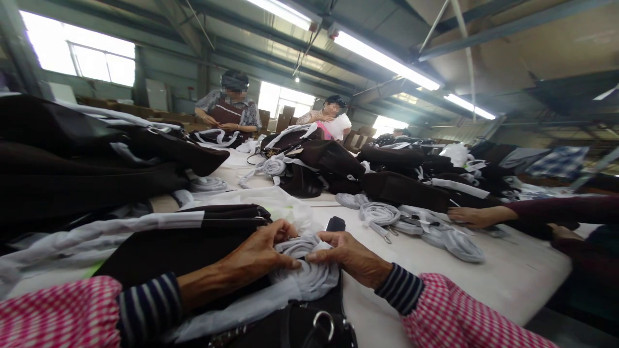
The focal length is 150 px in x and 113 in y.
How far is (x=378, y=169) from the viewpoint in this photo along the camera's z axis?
0.901m

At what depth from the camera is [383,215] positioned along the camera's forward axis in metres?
0.477

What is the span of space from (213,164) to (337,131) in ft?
4.014

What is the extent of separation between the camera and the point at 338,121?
136.6 cm

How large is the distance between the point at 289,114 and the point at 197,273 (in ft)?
18.753

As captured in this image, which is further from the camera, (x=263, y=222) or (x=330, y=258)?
(x=263, y=222)

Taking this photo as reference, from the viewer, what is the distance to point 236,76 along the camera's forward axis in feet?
3.489

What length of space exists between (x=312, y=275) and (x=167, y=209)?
33.4cm

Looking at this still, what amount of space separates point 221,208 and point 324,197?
1.244 ft

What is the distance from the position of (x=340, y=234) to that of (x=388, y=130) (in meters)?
6.843

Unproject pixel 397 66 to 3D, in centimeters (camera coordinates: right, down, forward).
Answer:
(65.5, -105.9, 113.1)

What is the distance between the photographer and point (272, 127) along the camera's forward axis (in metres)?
5.523

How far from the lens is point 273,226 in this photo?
0.248 m

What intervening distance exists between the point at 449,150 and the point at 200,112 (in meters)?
2.832

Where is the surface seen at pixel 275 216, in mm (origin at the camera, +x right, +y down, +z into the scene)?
(-81, 134, 349)

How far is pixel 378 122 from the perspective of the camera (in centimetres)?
613.3

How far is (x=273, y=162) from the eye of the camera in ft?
2.034

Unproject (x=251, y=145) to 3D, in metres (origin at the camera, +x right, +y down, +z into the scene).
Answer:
(-0.415, -0.254, 1.056)

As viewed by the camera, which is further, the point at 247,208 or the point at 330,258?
the point at 247,208

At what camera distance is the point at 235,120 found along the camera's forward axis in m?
1.291
